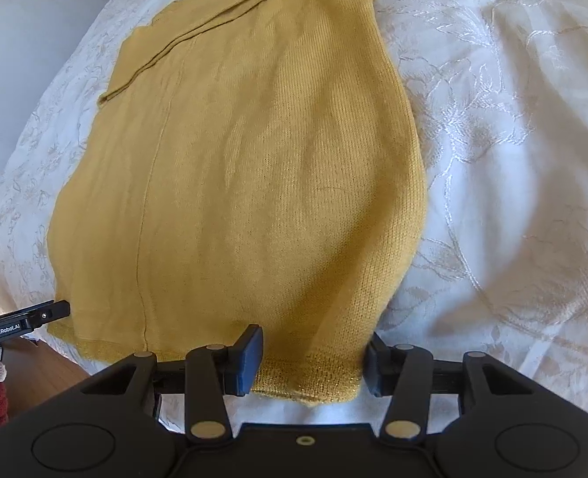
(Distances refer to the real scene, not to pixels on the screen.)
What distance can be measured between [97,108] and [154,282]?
1.136ft

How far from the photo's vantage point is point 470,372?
2.88 inches

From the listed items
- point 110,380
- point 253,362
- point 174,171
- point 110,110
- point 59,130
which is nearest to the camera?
point 110,380

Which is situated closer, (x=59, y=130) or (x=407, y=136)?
(x=407, y=136)

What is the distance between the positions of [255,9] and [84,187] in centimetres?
23.8

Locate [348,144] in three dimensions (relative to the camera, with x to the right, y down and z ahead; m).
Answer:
(0.024, -0.043, 0.143)

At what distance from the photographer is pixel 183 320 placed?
17.8cm

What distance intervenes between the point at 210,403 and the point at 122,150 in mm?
268

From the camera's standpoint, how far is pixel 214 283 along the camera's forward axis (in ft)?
0.549

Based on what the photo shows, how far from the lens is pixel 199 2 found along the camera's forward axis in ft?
1.056

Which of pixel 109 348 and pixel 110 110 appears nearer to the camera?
pixel 109 348

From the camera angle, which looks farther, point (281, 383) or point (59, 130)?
point (59, 130)

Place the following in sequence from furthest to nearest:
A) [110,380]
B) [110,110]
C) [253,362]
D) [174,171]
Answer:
1. [110,110]
2. [174,171]
3. [253,362]
4. [110,380]

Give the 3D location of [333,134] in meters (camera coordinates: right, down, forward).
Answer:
(0.018, -0.049, 0.148)

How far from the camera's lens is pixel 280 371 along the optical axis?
0.422ft

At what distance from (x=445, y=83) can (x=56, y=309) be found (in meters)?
0.328

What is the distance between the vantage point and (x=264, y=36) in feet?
0.673

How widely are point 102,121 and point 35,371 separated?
219.7 centimetres

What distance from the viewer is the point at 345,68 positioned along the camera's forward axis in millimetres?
153

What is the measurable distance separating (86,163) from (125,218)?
156 mm

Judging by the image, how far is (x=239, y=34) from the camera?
228 mm

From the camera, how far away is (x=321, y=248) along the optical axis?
0.465ft

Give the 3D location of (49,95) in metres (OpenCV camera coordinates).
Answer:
(-0.643, -0.387, 0.627)
